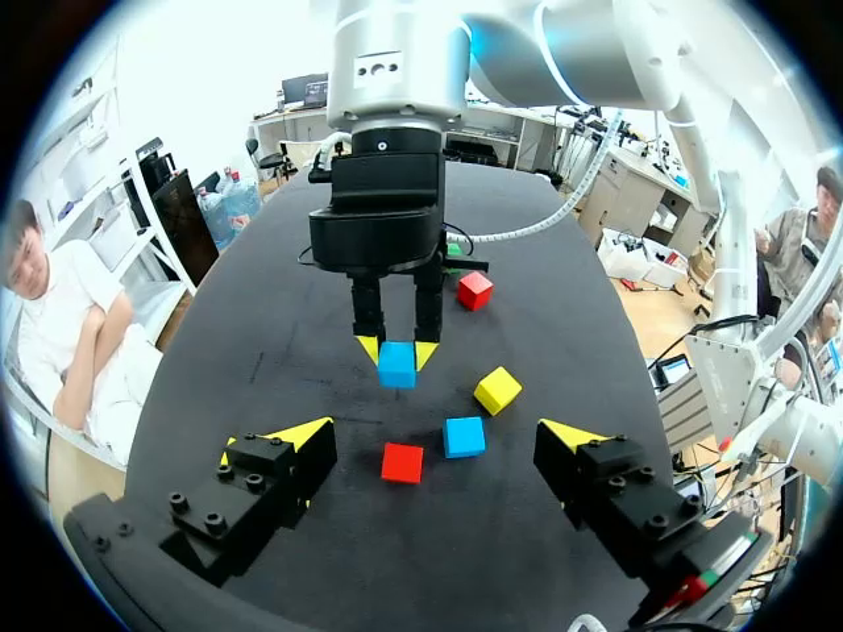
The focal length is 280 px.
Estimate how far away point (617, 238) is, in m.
1.603
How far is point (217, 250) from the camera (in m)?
1.496
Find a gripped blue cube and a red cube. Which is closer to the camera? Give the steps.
Gripped blue cube: at (397, 361), depth ≈ 23.2 cm
Red cube: at (476, 289), depth ≈ 32.1 cm
Comparison: 23.2 < 32.1
Closer: gripped blue cube
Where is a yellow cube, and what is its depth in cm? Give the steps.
Location: (495, 391)
Endpoints: (482, 405), (511, 375)
Apparent span = sqrt((511 - 482)^2 + (405 - 375)^2) = 42 px
Physical span ≈ 4.0 cm
Distance = focal length * physical span / apparent span = 280 * 4.0 / 42 = 26.7 cm
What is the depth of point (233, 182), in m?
1.433
